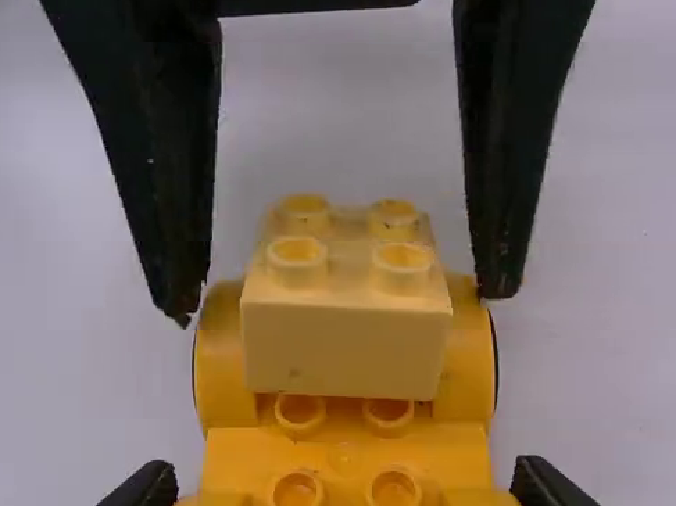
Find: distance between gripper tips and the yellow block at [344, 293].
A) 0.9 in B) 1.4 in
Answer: B)
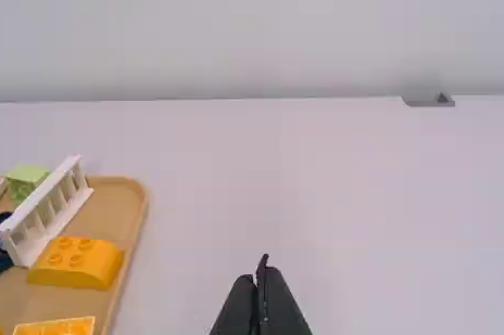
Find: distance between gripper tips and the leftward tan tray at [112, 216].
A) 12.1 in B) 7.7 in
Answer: A)
